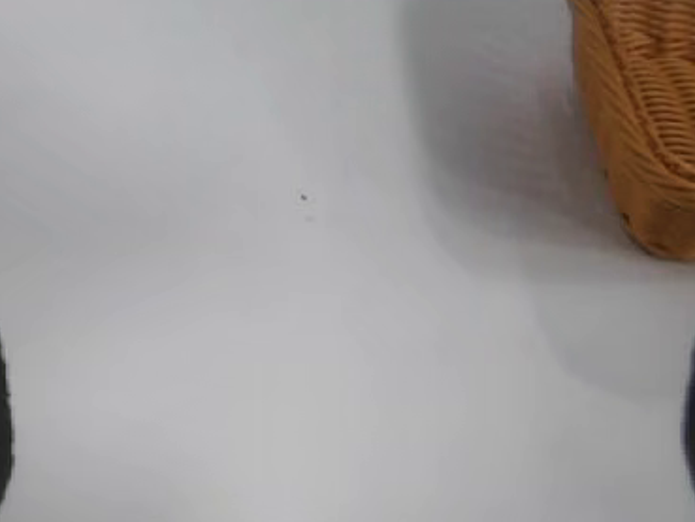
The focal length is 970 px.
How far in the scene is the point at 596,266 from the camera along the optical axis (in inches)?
18.04

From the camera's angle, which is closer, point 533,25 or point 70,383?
point 70,383

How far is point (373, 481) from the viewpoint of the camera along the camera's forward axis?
15.27 inches

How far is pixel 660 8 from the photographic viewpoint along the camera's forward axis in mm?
518

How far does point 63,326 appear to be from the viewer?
16.39 inches

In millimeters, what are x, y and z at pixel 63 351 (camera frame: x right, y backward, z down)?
(-117, -409, 37)

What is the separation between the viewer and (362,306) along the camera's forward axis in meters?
0.435

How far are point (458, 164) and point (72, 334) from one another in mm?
203

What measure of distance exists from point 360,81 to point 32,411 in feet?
0.782

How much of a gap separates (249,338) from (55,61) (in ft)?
0.647

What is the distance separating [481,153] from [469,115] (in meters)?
0.027

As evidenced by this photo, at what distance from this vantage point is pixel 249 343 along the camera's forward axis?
1.375ft

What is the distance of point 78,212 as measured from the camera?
1.482 feet

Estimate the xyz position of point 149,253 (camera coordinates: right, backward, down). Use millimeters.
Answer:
(-89, -442, -4)

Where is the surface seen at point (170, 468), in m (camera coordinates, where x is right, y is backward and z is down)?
(-0.068, -0.384, 0.079)

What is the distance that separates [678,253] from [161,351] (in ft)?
0.769

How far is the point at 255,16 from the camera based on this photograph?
540 millimetres

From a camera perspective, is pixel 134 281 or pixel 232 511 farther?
pixel 134 281

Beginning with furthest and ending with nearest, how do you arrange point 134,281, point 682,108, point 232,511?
point 682,108, point 134,281, point 232,511

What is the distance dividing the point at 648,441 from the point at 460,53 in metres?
0.237

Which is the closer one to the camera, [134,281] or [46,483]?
[46,483]

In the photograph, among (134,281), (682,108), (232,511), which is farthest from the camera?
(682,108)

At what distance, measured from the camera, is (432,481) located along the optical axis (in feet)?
1.279
